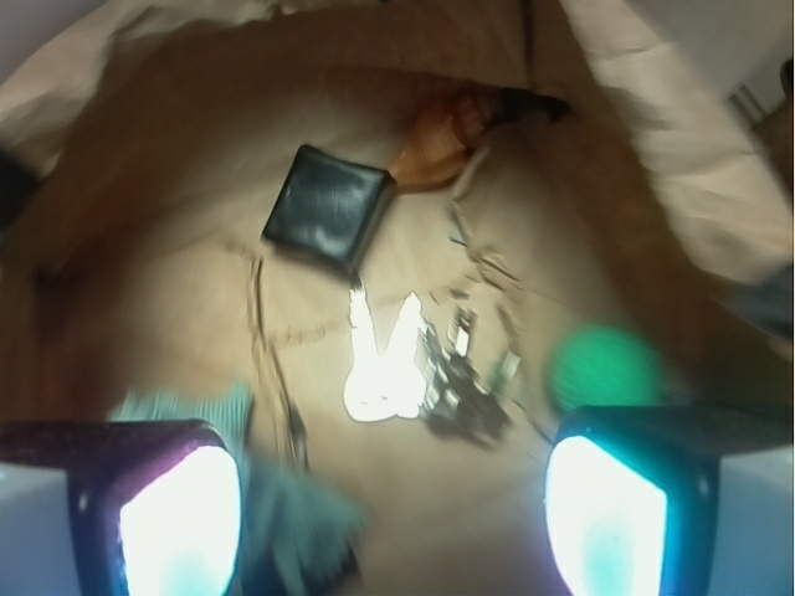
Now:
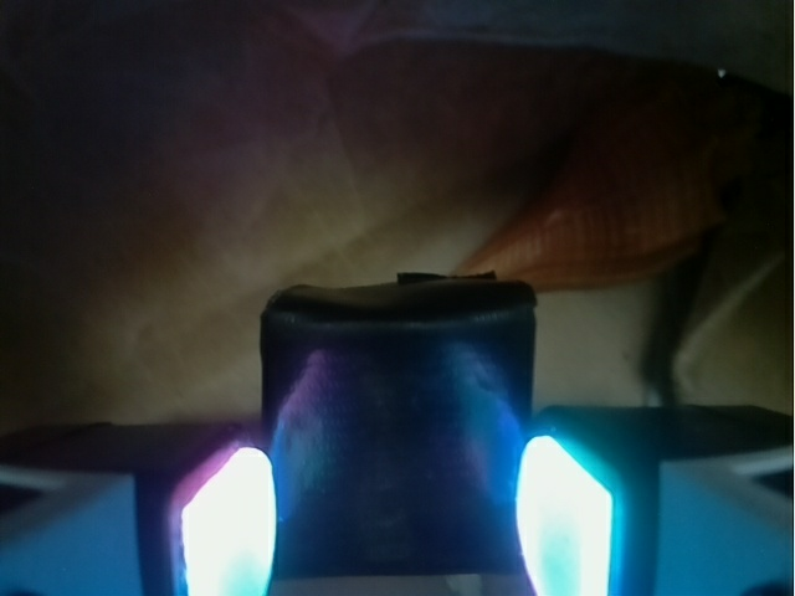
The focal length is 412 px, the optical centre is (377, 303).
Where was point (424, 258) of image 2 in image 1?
[358, 154]
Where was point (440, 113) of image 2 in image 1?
[374, 94]
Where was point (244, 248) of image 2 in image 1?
[282, 139]
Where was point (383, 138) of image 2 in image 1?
[348, 102]
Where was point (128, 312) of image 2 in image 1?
[230, 158]
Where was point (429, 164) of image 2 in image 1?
[366, 114]
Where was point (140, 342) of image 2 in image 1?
[233, 170]
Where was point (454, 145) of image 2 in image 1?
[378, 108]
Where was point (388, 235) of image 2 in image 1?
[344, 142]
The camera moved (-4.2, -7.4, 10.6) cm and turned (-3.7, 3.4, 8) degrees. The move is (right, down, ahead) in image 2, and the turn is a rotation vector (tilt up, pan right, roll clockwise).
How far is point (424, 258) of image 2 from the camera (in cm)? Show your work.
Match in image 1: (358, 154)
Lens distortion: small
Corrected for the turn = (358, 154) rotated by (3.7, -3.4, -8) degrees = (310, 128)
Shift in y = 128 - 258 = -130 px
Pixels from centre = 128 - 303 = -175 px
Depth = (focal length * move down - pixels from centre * move ahead) / shift = (412 * (-7.4) - (-175) * 10.6) / (-130) = (-3048.8 - (-1855)) / (-130) = -1193.8 / (-130) = 9.2 cm
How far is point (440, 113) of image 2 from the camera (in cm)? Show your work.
Match in image 1: (374, 94)
Lens distortion: small
Corrected for the turn = (374, 94) rotated by (3.7, -3.4, -8) degrees = (317, 63)
Shift in x = 317 - 440 = -123 px
Pixels from centre = 317 - 377 = -60 px
Depth = (focal length * move right - pixels from centre * move ahead) / shift = (412 * (-4.2) - (-60) * 10.6) / (-123) = (-1730.4 - (-636)) / (-123) = -1094.4 / (-123) = 8.9 cm
